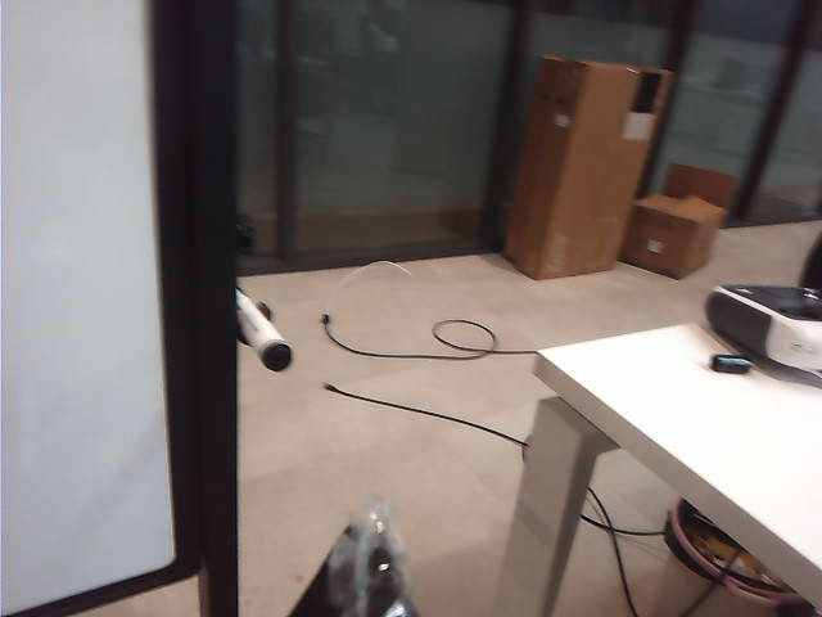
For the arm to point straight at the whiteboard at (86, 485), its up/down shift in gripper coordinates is 17 centimetres down.
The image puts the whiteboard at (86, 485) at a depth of 32 centimetres.
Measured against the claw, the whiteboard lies left.
